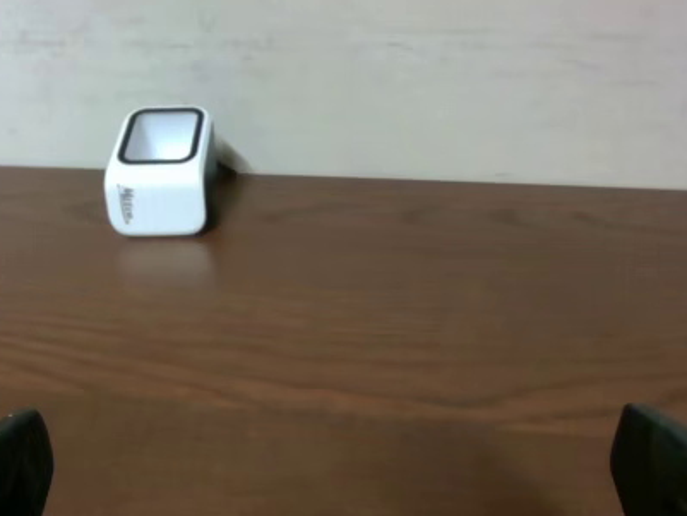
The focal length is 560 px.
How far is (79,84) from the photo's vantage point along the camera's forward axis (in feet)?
1.938

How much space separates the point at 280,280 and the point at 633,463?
366 millimetres

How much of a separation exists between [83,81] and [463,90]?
0.402 m

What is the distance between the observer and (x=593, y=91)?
542 mm

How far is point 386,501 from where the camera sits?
27.6cm

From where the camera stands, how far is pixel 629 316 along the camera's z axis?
403 millimetres

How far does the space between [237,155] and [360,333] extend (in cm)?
31.0

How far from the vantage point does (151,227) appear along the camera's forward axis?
490mm

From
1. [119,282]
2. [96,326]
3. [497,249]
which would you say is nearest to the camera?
[96,326]

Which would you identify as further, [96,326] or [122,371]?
[96,326]

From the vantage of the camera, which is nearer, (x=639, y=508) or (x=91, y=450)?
(x=639, y=508)

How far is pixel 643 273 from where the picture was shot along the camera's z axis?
0.452m

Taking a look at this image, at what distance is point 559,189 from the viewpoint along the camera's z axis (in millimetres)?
586

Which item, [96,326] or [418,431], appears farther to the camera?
[96,326]

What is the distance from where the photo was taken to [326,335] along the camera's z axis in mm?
385

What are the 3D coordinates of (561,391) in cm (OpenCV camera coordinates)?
(13.2, 8.1, 34.0)

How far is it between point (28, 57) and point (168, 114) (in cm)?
19.4

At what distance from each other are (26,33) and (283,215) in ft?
1.107

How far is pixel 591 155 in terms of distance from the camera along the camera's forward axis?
0.574 metres

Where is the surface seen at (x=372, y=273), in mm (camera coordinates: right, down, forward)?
(23, 12, 451)

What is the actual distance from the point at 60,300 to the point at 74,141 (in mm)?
280

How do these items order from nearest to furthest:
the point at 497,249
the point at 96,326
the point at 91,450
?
the point at 91,450
the point at 96,326
the point at 497,249

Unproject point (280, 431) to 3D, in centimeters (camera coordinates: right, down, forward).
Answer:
(-3.6, 9.8, 31.4)
